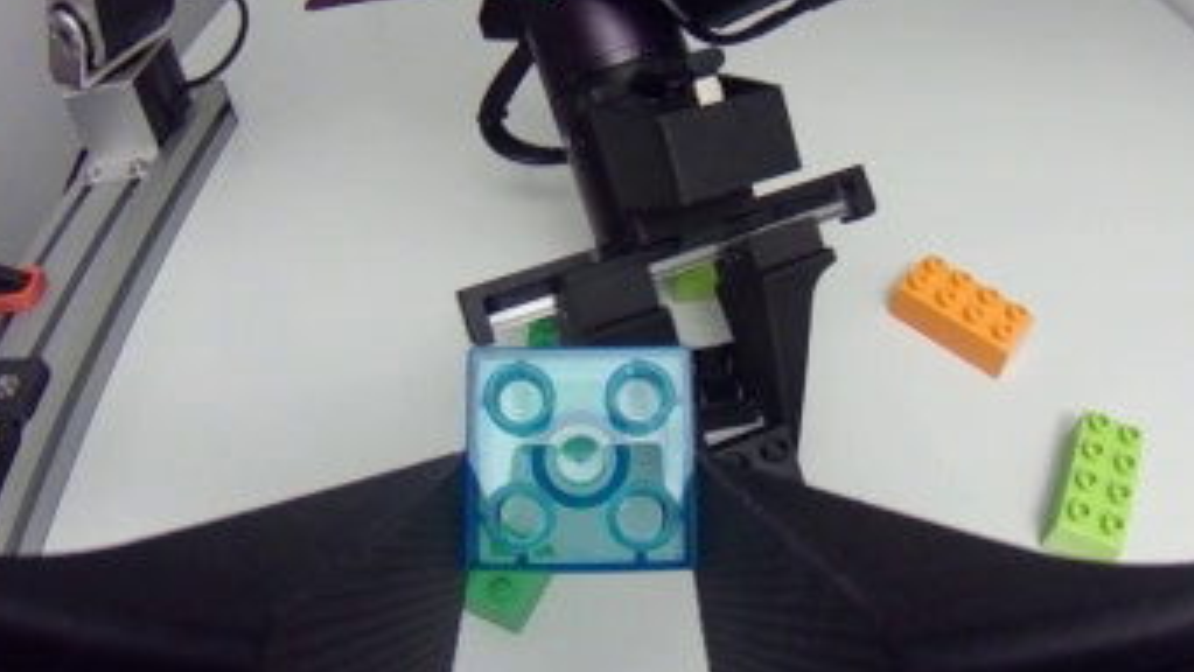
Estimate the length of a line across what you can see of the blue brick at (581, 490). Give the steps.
True size ≈ 3.1 cm
Edges: (581, 348), (581, 572)
Apparent size = 572 − 348 = 224 px
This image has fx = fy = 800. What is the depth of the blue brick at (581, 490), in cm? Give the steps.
Distance from the camera = focal length × true size ÷ apparent size = 800 × 3.1 ÷ 224 = 11.1 cm
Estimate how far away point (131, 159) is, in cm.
44.5
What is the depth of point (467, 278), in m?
0.407
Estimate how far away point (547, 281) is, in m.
0.269
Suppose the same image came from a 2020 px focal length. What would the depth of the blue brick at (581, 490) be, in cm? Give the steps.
Distance from the camera = focal length × true size ÷ apparent size = 2020 × 3.1 ÷ 224 = 28.0 cm
